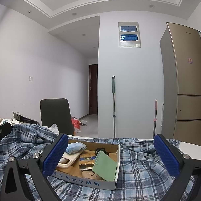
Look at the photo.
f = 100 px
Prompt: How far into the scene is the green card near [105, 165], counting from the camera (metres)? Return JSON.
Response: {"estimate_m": 0.232}

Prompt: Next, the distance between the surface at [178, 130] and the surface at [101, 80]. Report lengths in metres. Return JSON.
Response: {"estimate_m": 1.178}

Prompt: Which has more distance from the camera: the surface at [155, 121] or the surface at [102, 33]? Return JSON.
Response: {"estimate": "surface at [102, 33]"}

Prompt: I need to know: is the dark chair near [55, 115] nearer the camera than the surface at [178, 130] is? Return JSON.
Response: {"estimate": false}

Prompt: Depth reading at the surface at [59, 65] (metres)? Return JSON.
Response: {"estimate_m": 2.413}

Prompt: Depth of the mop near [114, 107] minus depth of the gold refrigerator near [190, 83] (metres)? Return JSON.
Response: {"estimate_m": 0.717}

